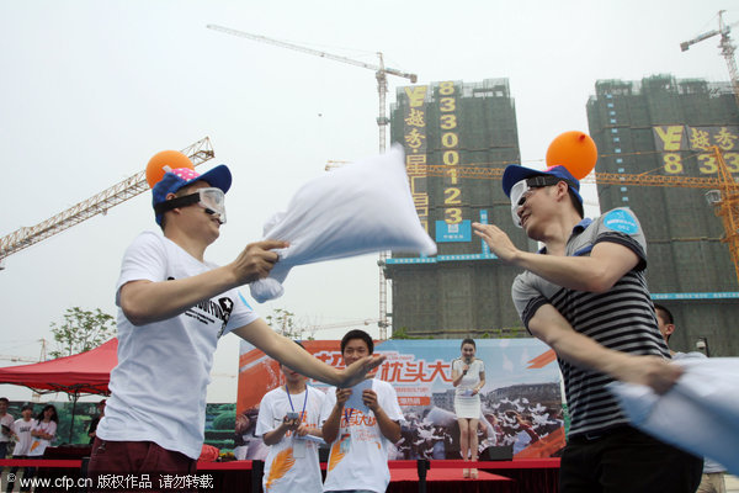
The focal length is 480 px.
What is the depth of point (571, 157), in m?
2.545
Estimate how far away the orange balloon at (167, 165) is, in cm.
256.1
